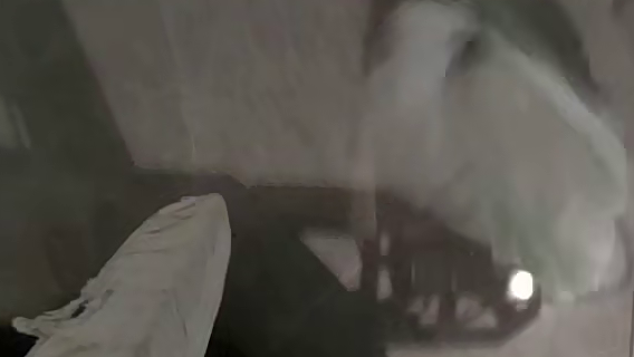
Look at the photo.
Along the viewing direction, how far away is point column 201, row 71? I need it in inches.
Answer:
Point column 201, row 71 sits about 28.8 inches away.
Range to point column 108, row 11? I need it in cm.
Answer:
I'd estimate 74.3 centimetres.
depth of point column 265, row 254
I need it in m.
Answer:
Roughly 0.747 metres from the viewpoint.
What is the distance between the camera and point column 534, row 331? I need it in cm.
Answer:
I'd say 69.7 centimetres.
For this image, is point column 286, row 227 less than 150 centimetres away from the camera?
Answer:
yes
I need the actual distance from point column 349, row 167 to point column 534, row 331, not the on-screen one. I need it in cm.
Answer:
Around 24.7 centimetres, point to point.
